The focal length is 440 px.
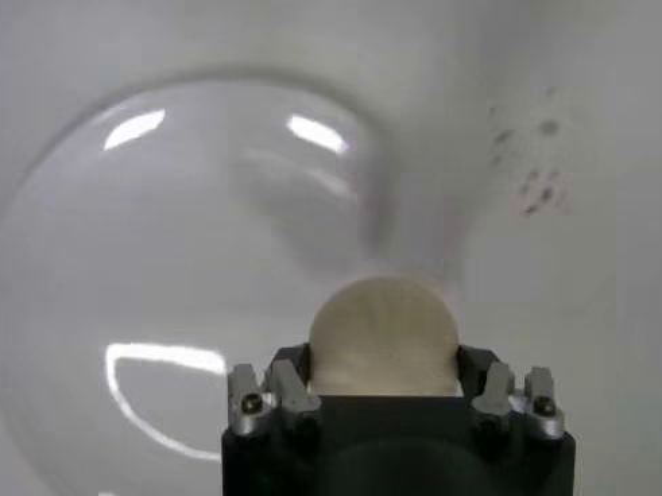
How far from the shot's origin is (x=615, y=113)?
0.35 meters

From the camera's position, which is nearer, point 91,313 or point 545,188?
point 91,313

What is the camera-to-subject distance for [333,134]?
0.32 meters

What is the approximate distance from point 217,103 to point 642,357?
1.297 feet

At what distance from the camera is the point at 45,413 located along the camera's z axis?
0.31m

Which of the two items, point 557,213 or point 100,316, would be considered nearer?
point 100,316

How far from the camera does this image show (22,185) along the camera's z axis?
1.063ft

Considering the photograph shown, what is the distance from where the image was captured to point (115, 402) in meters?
0.32

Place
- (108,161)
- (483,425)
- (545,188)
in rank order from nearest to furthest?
1. (483,425)
2. (108,161)
3. (545,188)

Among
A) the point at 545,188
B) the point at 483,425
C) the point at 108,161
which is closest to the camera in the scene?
the point at 483,425

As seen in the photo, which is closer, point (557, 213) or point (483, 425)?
point (483, 425)

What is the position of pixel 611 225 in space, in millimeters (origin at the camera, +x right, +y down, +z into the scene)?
(235, -19, 352)

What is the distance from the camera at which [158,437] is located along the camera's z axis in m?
0.32

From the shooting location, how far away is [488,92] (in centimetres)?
34.7

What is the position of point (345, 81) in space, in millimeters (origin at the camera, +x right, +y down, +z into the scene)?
(12, -128, 340)

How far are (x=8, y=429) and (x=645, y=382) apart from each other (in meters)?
0.49

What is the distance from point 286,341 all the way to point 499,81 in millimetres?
266

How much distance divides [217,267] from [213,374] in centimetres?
7.8

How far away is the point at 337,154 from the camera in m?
0.33

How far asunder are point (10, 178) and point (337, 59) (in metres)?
0.25

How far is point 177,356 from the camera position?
326 millimetres

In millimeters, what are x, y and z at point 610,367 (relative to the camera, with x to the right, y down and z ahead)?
(234, 100, 351)

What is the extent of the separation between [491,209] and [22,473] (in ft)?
1.29
